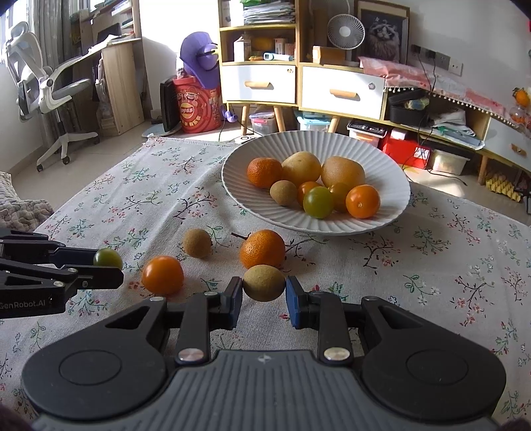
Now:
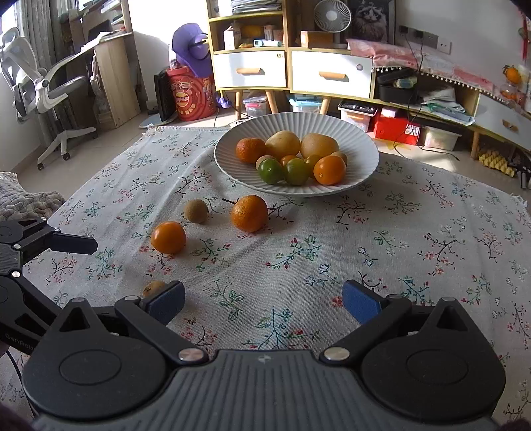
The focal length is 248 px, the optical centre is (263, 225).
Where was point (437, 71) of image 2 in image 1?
[449, 93]
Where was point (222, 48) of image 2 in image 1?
[231, 59]
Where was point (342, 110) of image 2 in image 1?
[351, 130]
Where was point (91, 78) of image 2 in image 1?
[97, 81]
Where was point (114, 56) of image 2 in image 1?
[122, 60]
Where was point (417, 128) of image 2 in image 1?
[426, 151]
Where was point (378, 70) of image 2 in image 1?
[390, 90]
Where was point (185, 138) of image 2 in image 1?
[187, 152]
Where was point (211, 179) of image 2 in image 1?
[216, 204]
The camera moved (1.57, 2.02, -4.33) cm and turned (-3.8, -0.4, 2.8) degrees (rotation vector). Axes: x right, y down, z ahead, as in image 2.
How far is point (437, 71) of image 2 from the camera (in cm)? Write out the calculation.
In image 1: (449, 93)
Lens distortion: too large to triangulate
Estimated depth ≈ 71.0 cm
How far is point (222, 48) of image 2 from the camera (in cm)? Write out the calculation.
In image 1: (231, 59)
Lens distortion: too large to triangulate
Estimated depth ≈ 100.1 cm
